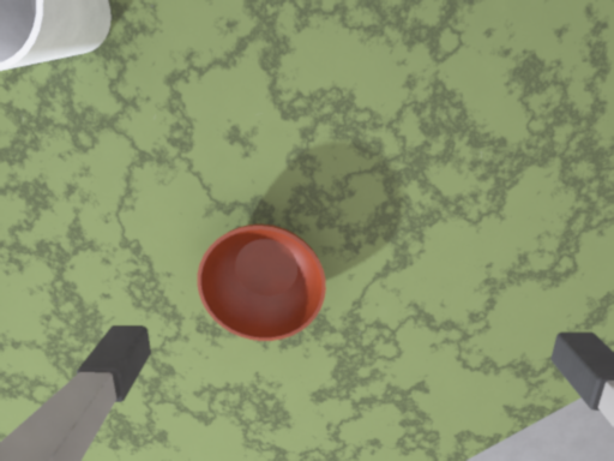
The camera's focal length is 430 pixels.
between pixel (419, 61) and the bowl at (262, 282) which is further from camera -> Probably the bowl at (262, 282).
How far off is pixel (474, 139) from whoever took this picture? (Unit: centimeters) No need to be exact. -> It's 33 cm away.
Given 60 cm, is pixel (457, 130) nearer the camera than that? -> yes
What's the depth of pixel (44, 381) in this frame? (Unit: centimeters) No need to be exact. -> I'd estimate 42 cm.
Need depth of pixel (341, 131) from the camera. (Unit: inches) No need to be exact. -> Its depth is about 13 in.
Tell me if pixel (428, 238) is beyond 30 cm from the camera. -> yes
